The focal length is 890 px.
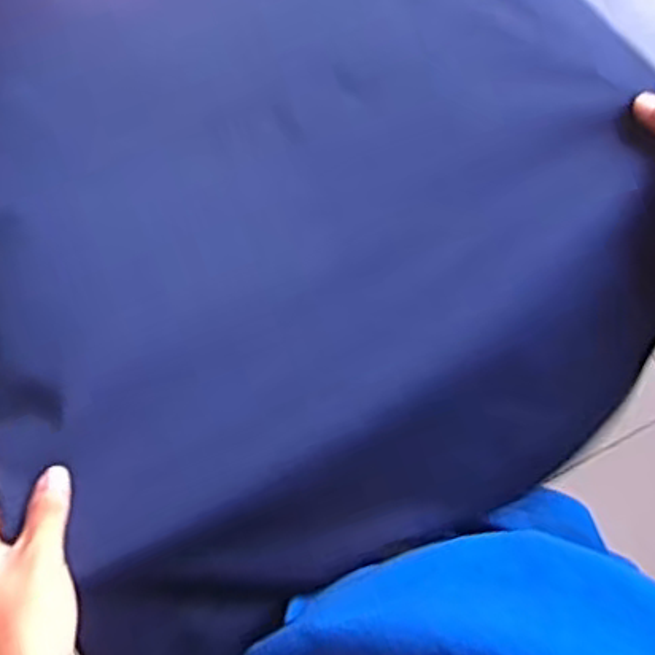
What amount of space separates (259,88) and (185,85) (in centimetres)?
5.1

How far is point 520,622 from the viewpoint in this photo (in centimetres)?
40.3

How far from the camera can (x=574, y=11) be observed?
1.972 feet

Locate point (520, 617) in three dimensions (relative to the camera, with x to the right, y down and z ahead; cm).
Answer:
(8.1, 12.1, 40.8)

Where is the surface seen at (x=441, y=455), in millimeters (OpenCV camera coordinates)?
(71, 79, 592)

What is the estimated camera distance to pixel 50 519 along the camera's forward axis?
1.690ft

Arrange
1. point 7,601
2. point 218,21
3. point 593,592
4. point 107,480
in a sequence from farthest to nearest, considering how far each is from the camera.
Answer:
point 218,21 > point 107,480 > point 7,601 > point 593,592

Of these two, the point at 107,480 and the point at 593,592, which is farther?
the point at 107,480

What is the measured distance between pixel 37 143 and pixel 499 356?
0.33 m

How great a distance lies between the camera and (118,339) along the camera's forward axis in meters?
0.56

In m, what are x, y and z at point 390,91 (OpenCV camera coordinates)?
(0.042, -0.158, 0.583)

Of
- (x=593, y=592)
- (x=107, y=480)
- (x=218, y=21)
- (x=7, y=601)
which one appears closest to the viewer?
(x=593, y=592)

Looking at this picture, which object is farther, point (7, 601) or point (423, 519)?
point (423, 519)

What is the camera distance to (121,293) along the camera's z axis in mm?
558

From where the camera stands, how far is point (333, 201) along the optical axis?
22.85 inches

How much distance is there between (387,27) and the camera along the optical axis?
0.59 m

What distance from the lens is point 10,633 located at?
0.48 meters

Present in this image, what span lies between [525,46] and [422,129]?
0.09m

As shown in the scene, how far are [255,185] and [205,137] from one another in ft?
0.15

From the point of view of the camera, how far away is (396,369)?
0.59 metres

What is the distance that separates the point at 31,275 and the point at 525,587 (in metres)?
0.33

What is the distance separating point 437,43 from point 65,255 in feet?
0.93

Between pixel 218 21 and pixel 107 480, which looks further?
pixel 218 21
